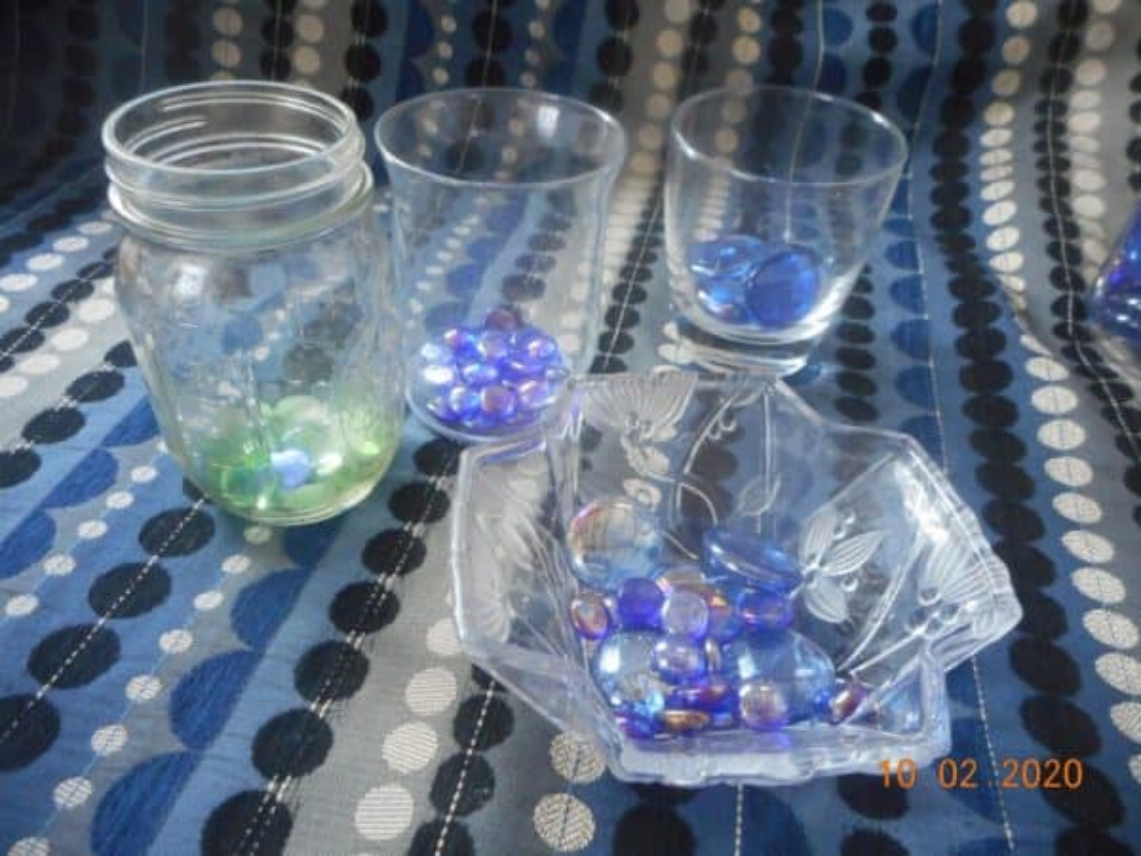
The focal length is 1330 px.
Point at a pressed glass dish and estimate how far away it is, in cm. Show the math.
Location: (759, 491)
Opposite edges: (457, 508), (1016, 617)
Span in pixels = √((1016 − 457)² + (617 − 508)²) = 570 px
Real span ≈ 15.9 cm
Depth = focal length × real span ÷ span in pixels = 1330 × 15.9 ÷ 570 = 37.1 cm
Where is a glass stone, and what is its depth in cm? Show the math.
Location: (782, 668)
Opposite edges: (725, 645), (830, 689)
Span in pixels = √((830 − 725)² + (689 − 645)²) = 114 px
Real span ≈ 3.0 cm
Depth = focal length × real span ÷ span in pixels = 1330 × 3.0 ÷ 114 = 35.0 cm
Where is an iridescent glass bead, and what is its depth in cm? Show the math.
Location: (748, 560)
Opposite edges: (702, 544), (799, 579)
Span in pixels = √((799 − 702)² + (579 − 544)²) = 103 px
Real span ≈ 2.9 cm
Depth = focal length × real span ÷ span in pixels = 1330 × 2.9 ÷ 103 = 37.4 cm
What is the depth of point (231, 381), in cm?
38.8
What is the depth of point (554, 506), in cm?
38.3
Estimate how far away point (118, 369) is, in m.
0.456
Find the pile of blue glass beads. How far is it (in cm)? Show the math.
Location: (696, 628)
Opposite edges: (567, 544), (845, 719)
Span in pixels = √((845 − 567)² + (719 − 544)²) = 328 px
Real span ≈ 8.9 cm
Depth = focal length × real span ÷ span in pixels = 1330 × 8.9 ÷ 328 = 36.1 cm
